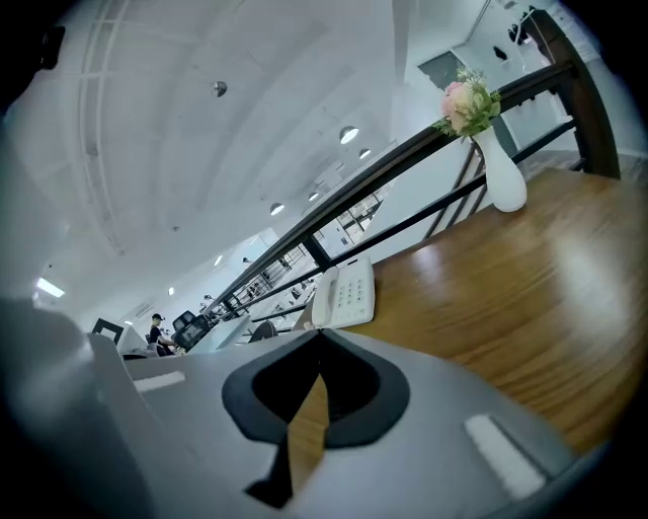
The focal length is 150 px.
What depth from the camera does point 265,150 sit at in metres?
3.711

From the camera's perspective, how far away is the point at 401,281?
0.425 metres

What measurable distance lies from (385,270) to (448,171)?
2.115 m

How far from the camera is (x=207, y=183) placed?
130.82 inches

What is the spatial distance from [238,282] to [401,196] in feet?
7.272

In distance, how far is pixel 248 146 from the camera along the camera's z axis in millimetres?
3307

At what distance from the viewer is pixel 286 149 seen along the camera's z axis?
395.1cm

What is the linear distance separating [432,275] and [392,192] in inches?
78.40

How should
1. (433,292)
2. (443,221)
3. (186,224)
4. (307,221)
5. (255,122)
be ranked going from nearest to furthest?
(433,292)
(307,221)
(443,221)
(255,122)
(186,224)

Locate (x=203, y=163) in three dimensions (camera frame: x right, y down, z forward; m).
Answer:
(-2.900, -2.306, 2.826)

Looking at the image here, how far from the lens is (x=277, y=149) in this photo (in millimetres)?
3856

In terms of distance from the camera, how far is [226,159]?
3204 millimetres

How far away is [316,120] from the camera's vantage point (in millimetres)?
3173

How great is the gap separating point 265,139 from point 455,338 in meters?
4.932

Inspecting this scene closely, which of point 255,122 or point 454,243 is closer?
point 454,243

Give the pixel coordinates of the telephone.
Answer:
[344,295]

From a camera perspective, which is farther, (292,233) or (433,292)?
(292,233)

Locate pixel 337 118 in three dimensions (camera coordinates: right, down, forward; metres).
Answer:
(0.414, -3.645, 3.155)
